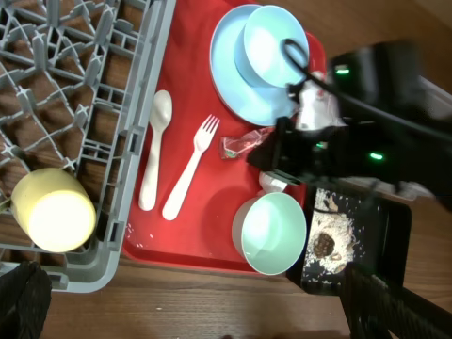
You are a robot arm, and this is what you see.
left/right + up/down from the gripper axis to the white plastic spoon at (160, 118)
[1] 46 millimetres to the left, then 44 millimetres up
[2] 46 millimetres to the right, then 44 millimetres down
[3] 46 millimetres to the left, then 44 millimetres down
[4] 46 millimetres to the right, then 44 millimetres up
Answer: [3]
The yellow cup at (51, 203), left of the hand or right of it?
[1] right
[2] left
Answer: [2]
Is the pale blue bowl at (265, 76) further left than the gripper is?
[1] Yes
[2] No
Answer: [2]
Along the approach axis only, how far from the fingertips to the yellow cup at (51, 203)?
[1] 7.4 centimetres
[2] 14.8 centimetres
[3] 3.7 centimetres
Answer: [2]
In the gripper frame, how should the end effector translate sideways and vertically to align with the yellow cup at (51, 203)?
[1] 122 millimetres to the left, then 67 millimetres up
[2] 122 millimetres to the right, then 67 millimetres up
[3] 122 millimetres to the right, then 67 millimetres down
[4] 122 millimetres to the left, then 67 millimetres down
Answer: [4]
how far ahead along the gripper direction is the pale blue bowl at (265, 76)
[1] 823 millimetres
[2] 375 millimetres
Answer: [2]
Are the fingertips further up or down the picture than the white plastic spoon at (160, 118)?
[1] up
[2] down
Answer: [2]
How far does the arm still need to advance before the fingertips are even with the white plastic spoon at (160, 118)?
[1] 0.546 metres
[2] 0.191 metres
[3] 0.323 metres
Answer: [3]
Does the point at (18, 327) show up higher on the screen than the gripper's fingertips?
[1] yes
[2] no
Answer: [2]
